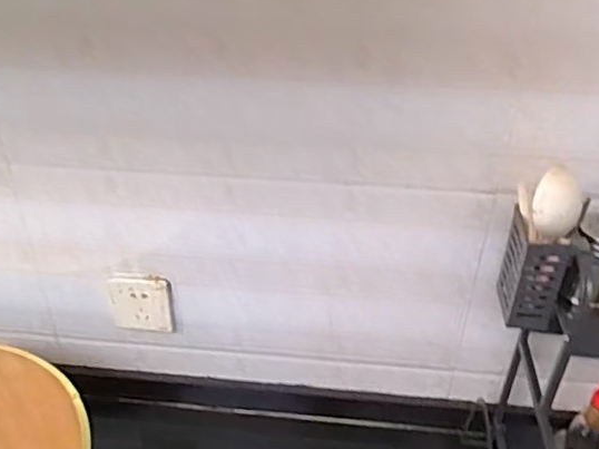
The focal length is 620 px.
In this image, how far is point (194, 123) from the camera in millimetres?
732

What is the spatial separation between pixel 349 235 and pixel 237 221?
14.2 centimetres

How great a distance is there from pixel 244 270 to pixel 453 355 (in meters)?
0.324

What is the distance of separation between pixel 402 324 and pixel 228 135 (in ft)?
1.189

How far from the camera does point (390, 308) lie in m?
0.853

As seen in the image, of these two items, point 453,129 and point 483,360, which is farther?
point 483,360

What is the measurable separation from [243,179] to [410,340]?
13.38 inches

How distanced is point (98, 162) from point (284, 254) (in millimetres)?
260

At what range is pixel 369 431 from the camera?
0.981m

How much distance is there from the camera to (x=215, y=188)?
2.519 feet

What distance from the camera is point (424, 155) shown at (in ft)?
2.368

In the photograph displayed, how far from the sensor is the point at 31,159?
30.55 inches

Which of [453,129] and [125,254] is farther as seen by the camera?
[125,254]

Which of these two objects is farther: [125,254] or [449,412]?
[449,412]

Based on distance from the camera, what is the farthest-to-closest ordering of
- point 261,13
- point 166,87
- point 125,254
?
1. point 125,254
2. point 166,87
3. point 261,13

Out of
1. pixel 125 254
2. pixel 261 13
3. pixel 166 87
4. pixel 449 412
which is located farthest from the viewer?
pixel 449 412

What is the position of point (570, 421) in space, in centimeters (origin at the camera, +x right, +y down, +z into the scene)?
(32.4, 23.7, 74.4)

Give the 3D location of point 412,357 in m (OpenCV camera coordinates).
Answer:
(0.163, 0.192, 0.897)

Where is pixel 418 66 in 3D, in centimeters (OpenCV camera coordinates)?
(12.5, -16.7, 66.7)

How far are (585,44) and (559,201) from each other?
0.173 m

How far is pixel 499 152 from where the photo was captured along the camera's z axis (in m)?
0.704

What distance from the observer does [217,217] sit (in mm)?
793

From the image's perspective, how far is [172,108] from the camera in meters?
0.728
